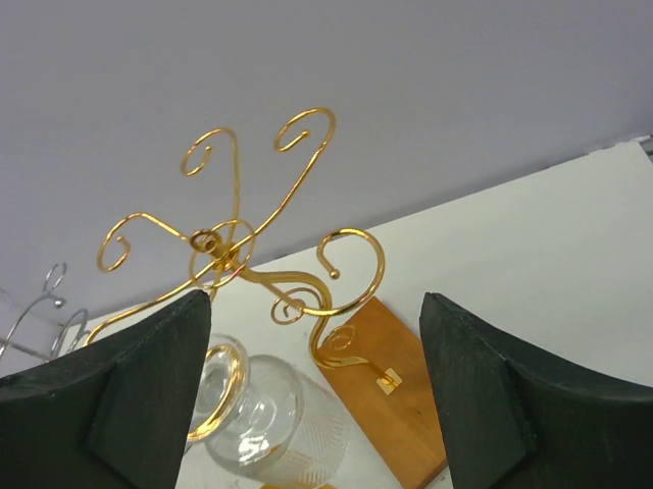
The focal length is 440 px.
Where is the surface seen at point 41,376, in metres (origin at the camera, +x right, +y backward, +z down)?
(-0.049, -0.075, 0.023)

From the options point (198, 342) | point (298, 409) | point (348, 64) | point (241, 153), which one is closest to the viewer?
point (198, 342)

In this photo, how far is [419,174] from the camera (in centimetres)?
63.0

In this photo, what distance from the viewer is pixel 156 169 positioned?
612 millimetres

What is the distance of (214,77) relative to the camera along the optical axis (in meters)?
0.50

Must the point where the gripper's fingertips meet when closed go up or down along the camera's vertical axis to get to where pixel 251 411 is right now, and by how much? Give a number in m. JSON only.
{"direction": "down", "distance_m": 0.071}

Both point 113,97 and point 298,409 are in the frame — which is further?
point 113,97

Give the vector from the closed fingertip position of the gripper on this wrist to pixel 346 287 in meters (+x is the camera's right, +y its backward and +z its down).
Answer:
(0.034, -0.509, 0.046)

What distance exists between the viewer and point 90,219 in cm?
69.5

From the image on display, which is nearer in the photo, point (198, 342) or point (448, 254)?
point (198, 342)

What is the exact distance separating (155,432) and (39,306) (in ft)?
3.25

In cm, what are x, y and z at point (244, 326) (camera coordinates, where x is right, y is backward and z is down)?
(-13.3, -71.7, 13.3)

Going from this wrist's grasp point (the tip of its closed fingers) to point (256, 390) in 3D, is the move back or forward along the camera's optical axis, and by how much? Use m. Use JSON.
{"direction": "forward", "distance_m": 0.092}

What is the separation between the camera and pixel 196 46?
47.0 centimetres

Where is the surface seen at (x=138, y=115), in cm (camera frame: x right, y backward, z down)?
(-23.2, -54.1, -15.9)

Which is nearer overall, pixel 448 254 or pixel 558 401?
pixel 558 401

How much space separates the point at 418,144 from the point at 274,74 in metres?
0.21

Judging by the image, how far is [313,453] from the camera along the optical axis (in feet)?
0.88

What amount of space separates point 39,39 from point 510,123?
54.9cm

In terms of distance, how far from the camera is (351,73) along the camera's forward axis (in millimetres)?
500

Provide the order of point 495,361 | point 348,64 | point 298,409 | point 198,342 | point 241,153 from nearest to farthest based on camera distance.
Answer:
1. point 495,361
2. point 198,342
3. point 298,409
4. point 348,64
5. point 241,153

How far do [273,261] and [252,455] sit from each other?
544mm

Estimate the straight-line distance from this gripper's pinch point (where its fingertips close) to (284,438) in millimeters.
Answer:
126

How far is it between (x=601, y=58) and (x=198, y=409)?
53.6 cm

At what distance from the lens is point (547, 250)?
0.54m

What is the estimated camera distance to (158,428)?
4.00 inches

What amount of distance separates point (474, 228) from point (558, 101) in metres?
0.18
